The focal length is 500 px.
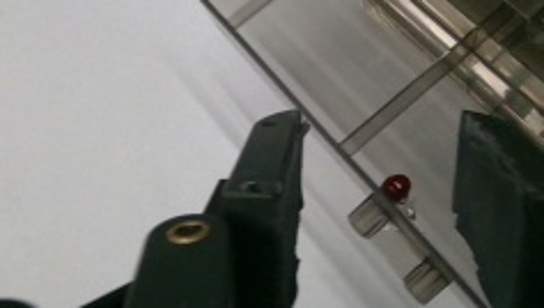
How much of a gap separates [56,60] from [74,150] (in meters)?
0.052

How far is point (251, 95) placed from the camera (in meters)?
0.229

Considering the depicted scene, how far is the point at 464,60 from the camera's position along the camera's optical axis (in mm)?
173

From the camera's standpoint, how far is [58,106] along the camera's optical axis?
0.819 ft

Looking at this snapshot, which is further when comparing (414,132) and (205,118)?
(205,118)

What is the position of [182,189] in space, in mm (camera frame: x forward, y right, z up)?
(222, -37, -15)

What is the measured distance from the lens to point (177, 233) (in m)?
0.071

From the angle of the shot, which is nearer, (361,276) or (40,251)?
(361,276)

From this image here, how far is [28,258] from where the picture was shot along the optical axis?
228 mm

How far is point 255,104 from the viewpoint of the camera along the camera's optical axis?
22.7 cm

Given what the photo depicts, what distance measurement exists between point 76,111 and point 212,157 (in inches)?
2.87

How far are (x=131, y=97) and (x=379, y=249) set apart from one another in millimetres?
134

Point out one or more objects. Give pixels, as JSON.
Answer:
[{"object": "small clear knob", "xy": [368, 217]}]

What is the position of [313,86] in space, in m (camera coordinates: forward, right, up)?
(0.224, 0.019, 0.031)

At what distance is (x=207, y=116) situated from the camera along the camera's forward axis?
0.231 meters

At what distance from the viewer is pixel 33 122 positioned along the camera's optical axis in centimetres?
24.9

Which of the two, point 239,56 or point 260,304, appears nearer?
point 260,304

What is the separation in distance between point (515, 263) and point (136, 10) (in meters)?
0.233
